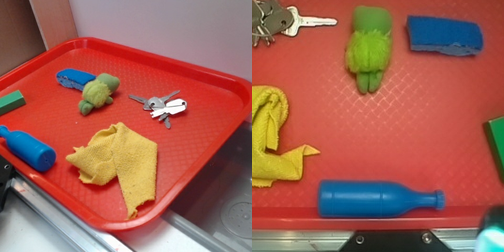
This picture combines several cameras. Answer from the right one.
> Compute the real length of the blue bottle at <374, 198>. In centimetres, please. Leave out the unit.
11.2
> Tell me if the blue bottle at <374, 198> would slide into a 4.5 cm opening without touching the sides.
yes
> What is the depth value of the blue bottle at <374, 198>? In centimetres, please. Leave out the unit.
27.1
